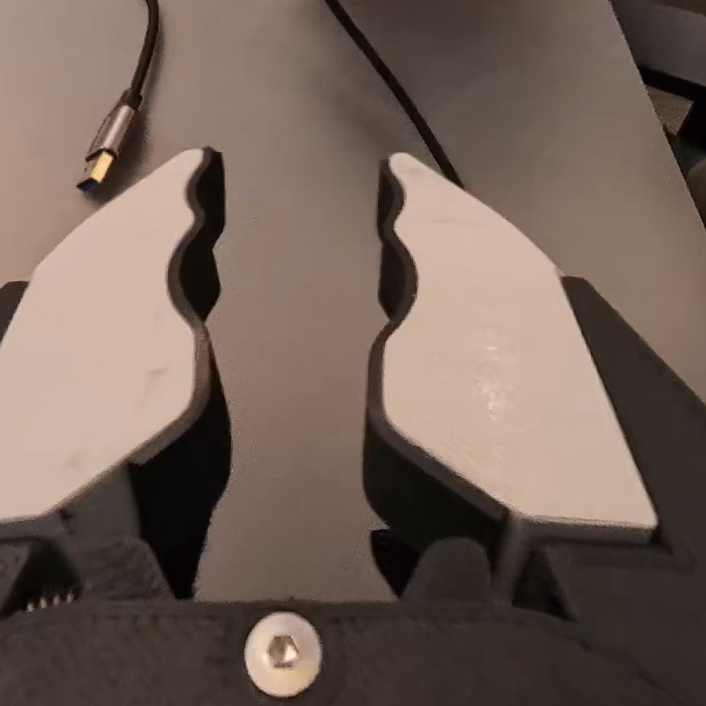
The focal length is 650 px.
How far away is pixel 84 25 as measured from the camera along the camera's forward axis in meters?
0.24

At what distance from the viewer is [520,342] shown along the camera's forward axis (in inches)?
3.39

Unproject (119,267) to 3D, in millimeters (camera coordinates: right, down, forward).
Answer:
(-35, -13, 93)

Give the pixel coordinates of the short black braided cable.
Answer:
[153,18]

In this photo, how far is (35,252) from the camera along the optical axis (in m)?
0.21

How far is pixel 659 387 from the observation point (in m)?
0.08

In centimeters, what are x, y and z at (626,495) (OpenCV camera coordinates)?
(2.7, 1.3, 7.2)

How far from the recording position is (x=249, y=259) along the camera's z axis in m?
0.22

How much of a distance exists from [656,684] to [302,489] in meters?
0.15

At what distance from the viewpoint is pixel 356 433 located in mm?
213

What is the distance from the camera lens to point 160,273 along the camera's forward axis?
9.2 centimetres

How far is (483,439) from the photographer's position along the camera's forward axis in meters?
0.08

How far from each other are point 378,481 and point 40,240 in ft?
0.58
